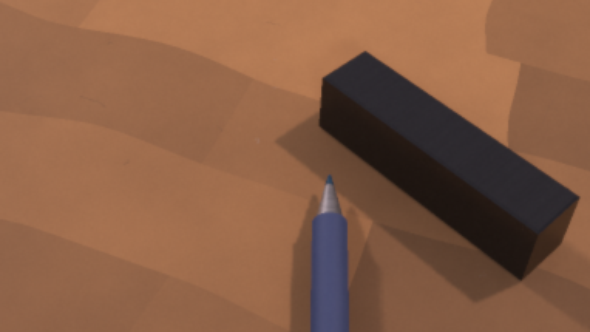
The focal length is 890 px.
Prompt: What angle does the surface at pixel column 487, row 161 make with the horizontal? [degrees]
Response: 0

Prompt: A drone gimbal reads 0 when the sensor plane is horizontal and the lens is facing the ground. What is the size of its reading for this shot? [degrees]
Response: 42

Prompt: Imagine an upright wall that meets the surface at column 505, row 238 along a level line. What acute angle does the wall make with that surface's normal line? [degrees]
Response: 90

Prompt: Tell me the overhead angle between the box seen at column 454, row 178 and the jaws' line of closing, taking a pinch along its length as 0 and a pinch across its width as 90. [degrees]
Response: 47

